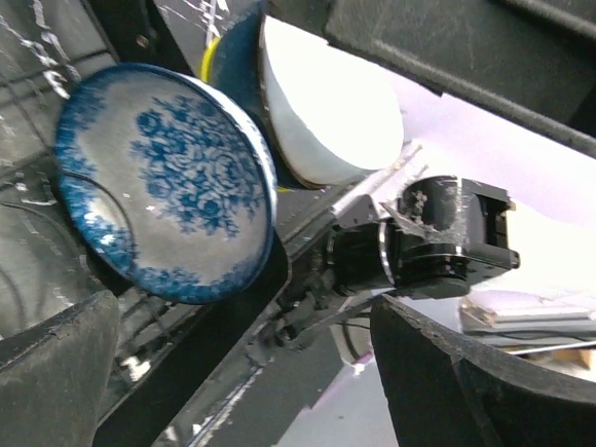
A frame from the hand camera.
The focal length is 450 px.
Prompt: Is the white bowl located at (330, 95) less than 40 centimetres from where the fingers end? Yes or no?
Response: yes

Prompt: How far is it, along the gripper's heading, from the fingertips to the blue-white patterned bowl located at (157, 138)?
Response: 10.4 centimetres

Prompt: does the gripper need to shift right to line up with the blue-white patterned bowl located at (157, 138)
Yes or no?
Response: no

